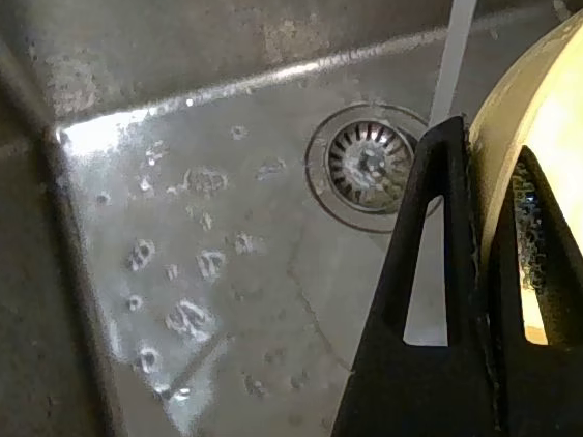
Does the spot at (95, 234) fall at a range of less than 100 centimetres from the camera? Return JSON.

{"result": true}

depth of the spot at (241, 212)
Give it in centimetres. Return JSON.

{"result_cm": 49.2}

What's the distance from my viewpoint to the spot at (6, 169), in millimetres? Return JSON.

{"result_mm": 414}

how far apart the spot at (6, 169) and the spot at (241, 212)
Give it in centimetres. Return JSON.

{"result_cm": 15.1}

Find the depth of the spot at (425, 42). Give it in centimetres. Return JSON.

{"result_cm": 53.9}

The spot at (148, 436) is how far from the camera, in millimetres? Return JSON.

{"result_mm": 439}

